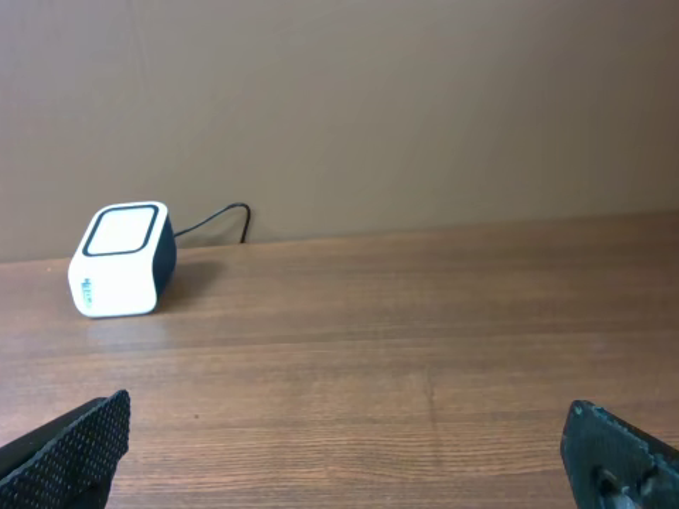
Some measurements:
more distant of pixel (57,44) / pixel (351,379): pixel (57,44)
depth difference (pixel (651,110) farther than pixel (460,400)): 22cm
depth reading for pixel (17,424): 36cm
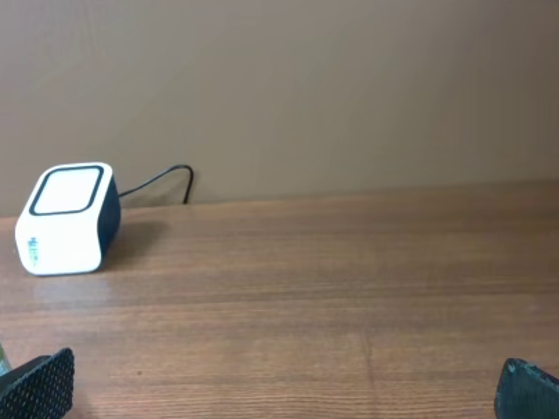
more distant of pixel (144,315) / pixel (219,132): pixel (219,132)
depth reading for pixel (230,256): 50cm
